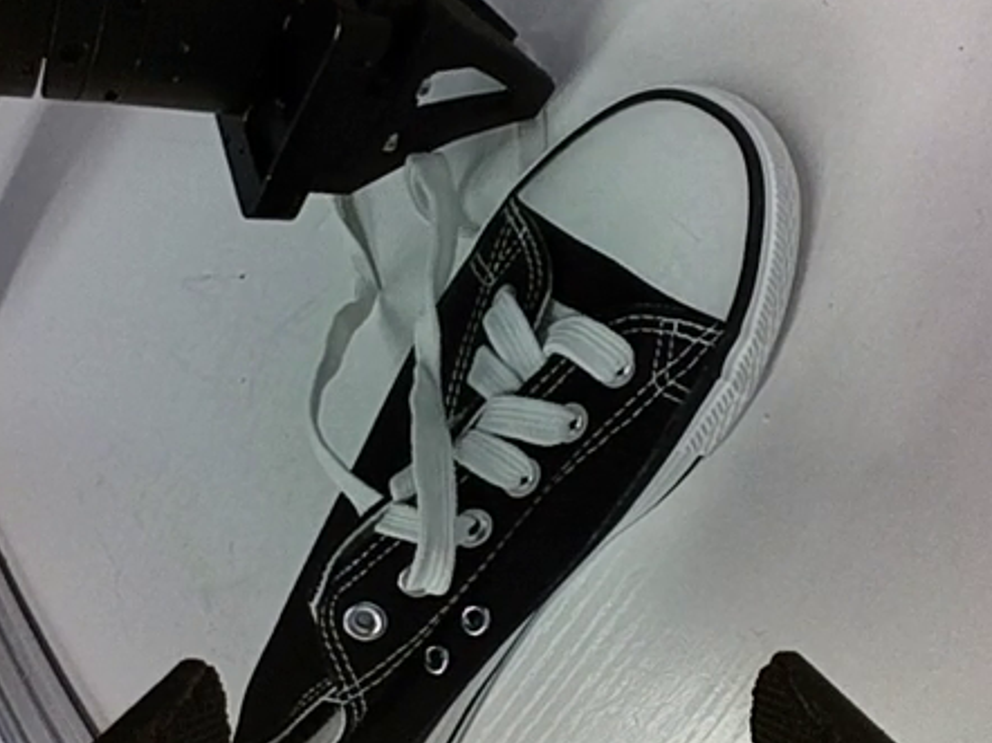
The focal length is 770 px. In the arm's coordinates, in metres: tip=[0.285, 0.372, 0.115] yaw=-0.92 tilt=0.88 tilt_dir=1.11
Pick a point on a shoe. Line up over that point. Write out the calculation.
Shoe: at (530, 488)
Going straight down, the gripper lands at: (702, 611)
Gap right in the picture ≈ -0.029 m
Gap up in the picture ≈ 0.033 m
Picture right, in the arm's axes = (cos(yaw), sin(yaw)) = (cos(-0.92), sin(-0.92)) = (0.606, -0.796)
Picture up, in the arm's axes = (-sin(yaw), cos(yaw)) = (0.796, 0.606)
Move = gap right × picture right + gap up × picture up = -0.029 × (0.606, -0.796) + 0.033 × (0.796, 0.606) = (0.009, 0.043) m
New position = tip + move = (0.285, 0.372) + (0.009, 0.043) = (0.294, 0.415) m
Distance to move = √(0.009² + 0.043²) = 0.044 m
Already lined up (within 0.02 m)? 0.044 ≥ 0.02, so no
